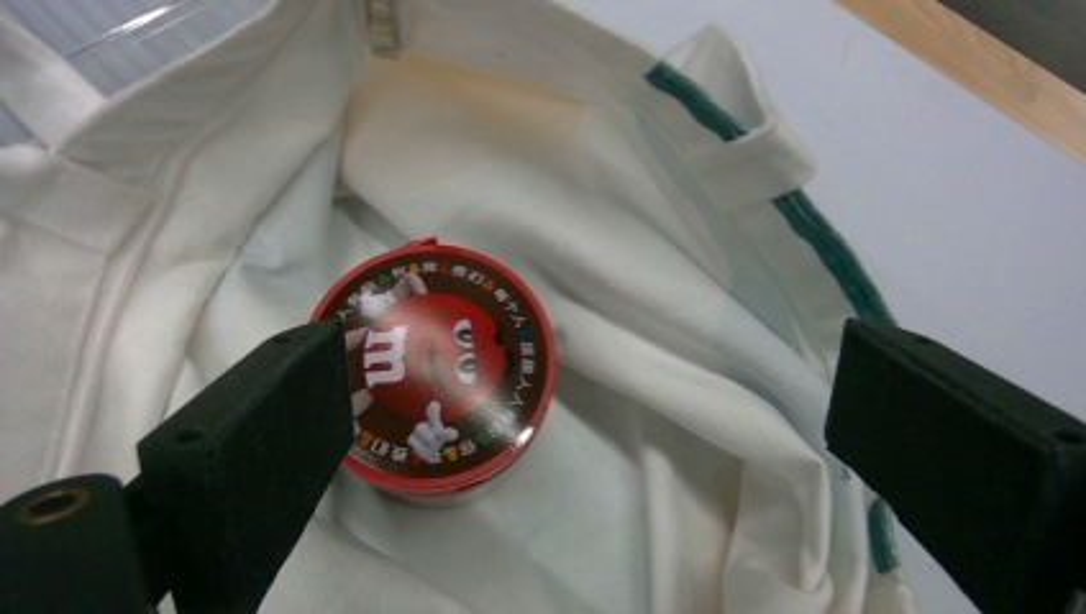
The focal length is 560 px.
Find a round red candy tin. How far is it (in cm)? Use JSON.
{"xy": [449, 338], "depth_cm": 14.0}
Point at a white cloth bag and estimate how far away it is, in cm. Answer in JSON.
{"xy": [600, 162], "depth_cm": 19.7}
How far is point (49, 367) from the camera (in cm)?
15.2
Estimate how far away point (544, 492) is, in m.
0.20
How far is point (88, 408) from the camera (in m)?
0.15
